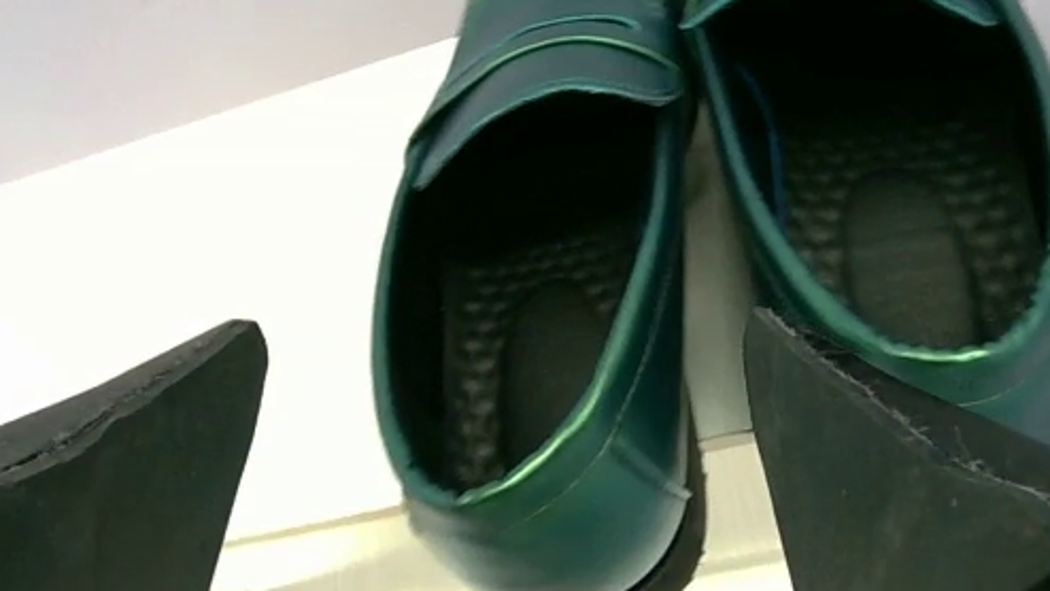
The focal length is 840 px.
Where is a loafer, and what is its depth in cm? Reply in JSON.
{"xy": [889, 115], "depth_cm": 25.4}
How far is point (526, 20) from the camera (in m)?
0.267
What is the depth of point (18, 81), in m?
0.552
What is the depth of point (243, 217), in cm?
36.5
